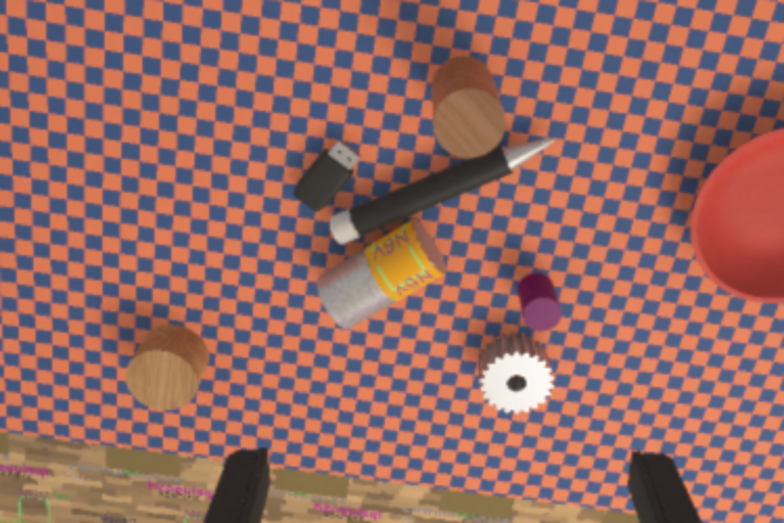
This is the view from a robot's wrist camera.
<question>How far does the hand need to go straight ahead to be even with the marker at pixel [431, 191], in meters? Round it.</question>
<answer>Around 0.29 m forward.</answer>
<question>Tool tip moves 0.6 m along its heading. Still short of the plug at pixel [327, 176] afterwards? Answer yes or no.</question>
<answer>No.</answer>
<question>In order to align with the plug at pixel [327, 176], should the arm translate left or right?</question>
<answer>Left!</answer>
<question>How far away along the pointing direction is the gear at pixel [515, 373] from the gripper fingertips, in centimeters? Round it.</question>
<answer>Something like 28 cm.</answer>
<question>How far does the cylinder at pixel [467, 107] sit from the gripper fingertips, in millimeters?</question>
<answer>Around 246 mm to the cylinder at pixel [467, 107].</answer>
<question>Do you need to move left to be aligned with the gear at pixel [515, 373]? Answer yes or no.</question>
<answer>No.</answer>
